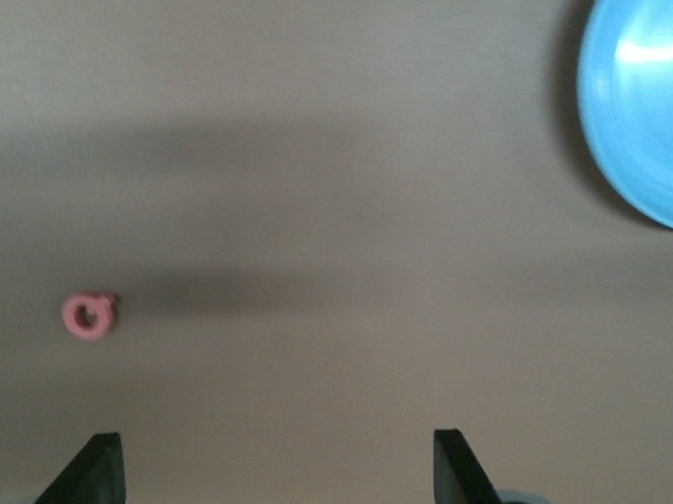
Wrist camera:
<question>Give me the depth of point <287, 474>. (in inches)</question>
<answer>15.5 in</answer>
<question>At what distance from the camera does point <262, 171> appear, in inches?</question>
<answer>13.1 in</answer>
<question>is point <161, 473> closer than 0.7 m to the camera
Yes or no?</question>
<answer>yes</answer>
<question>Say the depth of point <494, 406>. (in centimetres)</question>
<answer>37.3 cm</answer>
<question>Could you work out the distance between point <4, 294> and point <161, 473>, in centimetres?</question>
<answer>17.6 cm</answer>
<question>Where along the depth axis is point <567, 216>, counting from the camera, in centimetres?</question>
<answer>33.5 cm</answer>
